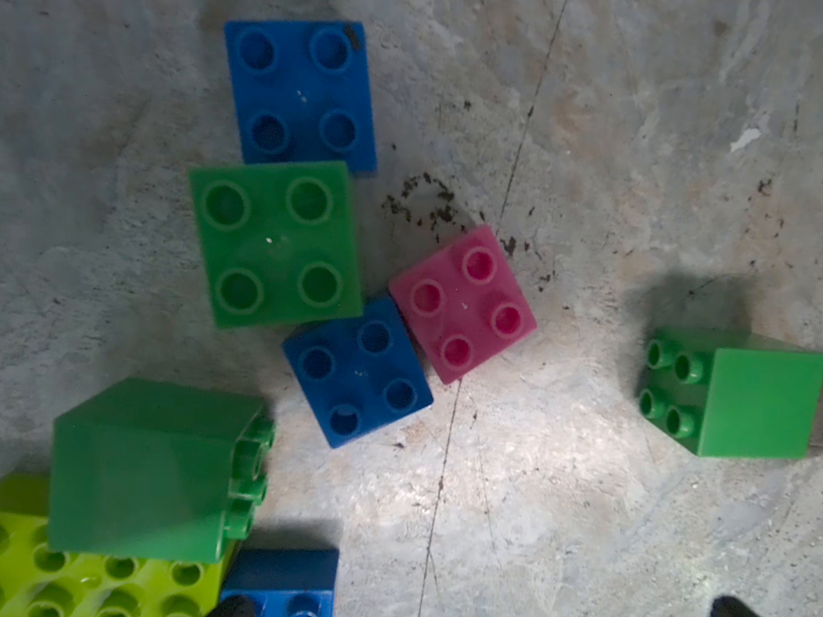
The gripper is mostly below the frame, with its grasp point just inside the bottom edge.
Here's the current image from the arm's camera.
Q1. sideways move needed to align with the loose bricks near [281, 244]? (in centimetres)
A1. 4.3 centimetres left.

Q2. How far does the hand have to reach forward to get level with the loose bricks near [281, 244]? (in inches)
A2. It's 1.5 inches.

